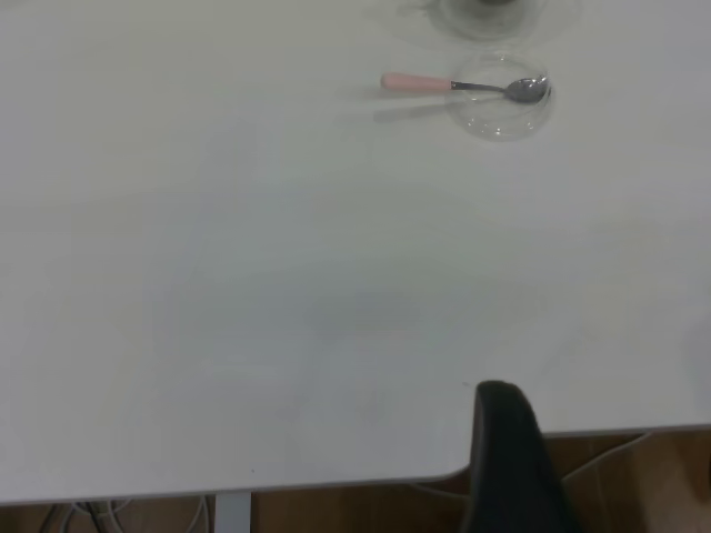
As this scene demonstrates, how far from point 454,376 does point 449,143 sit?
196 mm

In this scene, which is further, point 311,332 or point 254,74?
point 254,74

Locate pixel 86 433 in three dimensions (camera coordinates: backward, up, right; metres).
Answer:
(-0.457, -0.106, -0.184)

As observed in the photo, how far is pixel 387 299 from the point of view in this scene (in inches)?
19.56

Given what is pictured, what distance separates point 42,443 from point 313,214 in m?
0.246

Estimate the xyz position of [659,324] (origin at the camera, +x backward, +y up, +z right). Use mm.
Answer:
(-488, -36, 211)

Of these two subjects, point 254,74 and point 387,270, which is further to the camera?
point 254,74

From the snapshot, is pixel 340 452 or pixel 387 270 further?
pixel 387 270

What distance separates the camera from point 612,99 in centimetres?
57.1

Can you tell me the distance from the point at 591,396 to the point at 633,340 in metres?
0.054

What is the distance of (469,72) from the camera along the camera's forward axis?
584 millimetres

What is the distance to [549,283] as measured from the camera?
0.502 metres

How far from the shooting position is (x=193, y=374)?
473 mm

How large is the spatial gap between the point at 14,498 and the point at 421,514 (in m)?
0.704

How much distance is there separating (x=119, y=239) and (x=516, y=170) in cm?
31.2

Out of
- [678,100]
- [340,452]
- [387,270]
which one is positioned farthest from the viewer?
[678,100]

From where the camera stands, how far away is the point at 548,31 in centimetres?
60.2

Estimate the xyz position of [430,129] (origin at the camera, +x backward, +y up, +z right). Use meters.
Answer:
(-0.561, 0.120, 0.055)

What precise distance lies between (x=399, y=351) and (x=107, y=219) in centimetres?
24.6

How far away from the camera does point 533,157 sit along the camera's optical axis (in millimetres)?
549

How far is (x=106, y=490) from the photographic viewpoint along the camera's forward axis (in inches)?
17.41

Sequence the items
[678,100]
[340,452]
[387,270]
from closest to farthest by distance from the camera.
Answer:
[340,452], [387,270], [678,100]

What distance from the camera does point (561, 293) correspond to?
19.63 inches
